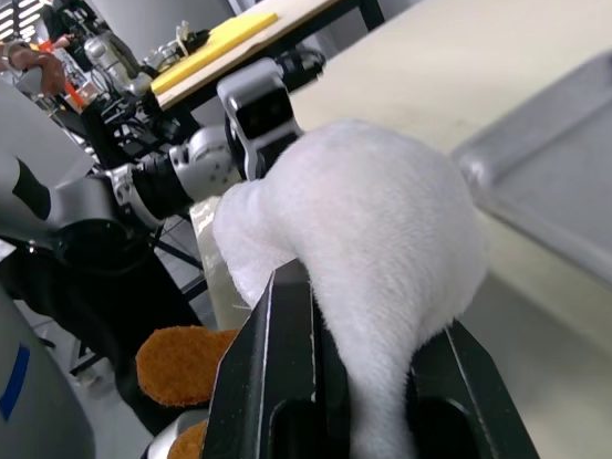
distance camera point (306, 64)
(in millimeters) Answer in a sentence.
The z-distance from the camera to point (306, 64) is 325 mm.
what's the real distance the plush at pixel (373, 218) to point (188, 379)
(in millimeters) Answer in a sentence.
The vector from the plush at pixel (373, 218) to point (188, 379) has a length of 64 mm.
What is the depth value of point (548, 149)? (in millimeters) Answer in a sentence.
The distance between the camera and point (548, 149) comes out to 332 mm.
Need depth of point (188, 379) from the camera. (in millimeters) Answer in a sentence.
The distance from the camera to point (188, 379) is 100 mm.
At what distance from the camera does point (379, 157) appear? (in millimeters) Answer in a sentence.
The scene depth at point (379, 157) is 70 mm.
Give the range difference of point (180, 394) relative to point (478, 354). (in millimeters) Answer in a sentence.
Relative to point (478, 354), point (180, 394) is further back by 35 mm.
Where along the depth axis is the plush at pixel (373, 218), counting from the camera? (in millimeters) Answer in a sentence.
The plush at pixel (373, 218) has a depth from the camera of 63 mm.
